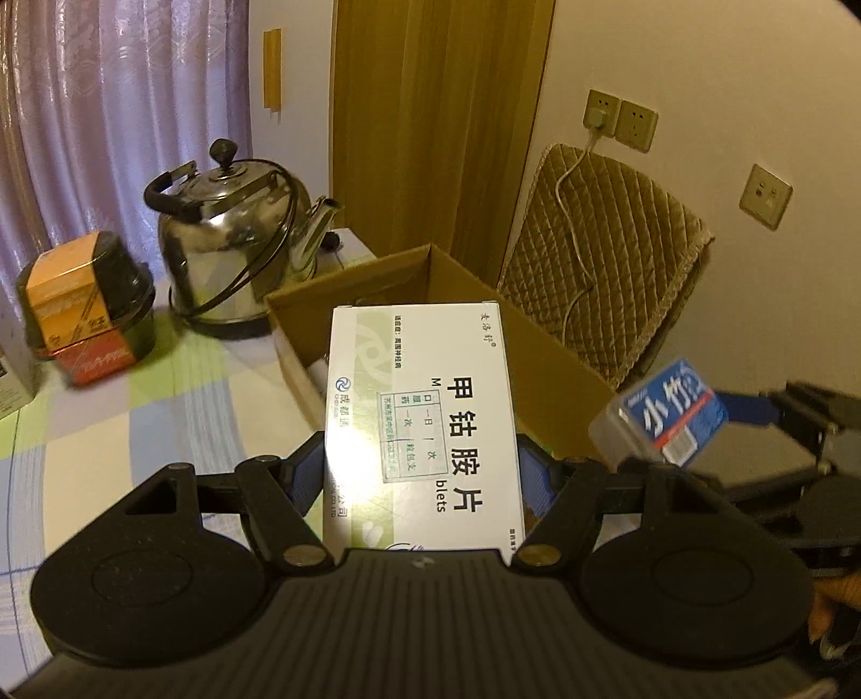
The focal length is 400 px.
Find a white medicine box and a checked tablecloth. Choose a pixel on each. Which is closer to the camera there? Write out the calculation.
White medicine box: pixel (423, 419), depth ~ 14.0 cm
Checked tablecloth: pixel (135, 430), depth ~ 38.4 cm
Depths: 14.0 < 38.4
Closer to the camera: white medicine box
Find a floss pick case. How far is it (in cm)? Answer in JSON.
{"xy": [665, 411], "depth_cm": 17.2}
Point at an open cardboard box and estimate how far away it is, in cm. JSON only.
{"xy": [544, 360], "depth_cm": 38.8}
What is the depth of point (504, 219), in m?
1.000
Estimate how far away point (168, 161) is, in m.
1.099
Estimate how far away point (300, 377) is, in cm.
34.8
